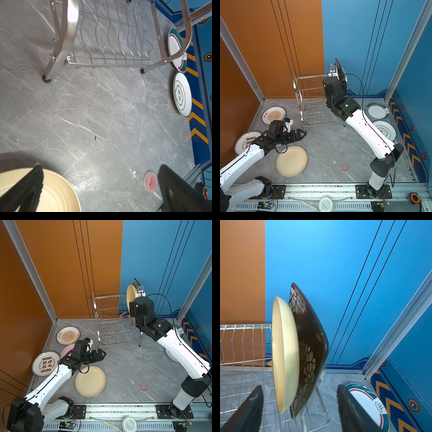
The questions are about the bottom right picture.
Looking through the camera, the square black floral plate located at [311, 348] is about 7.9 in away.
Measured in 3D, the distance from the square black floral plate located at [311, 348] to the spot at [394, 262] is 16.8 in.
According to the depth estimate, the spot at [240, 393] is 17.2 in from the camera.
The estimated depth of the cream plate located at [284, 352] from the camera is 5.7 in.
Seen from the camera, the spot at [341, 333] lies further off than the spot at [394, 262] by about 5.2 in.
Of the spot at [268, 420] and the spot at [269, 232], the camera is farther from the spot at [268, 420].
